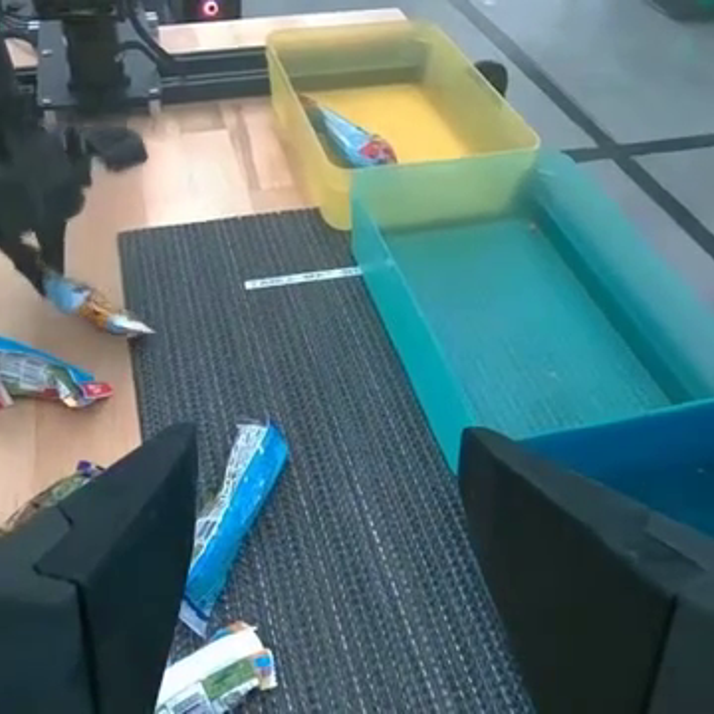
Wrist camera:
Estimate the distance from the fingertips to the white strip at pixel (316,276). (Unit: centimeters) Answer: 42
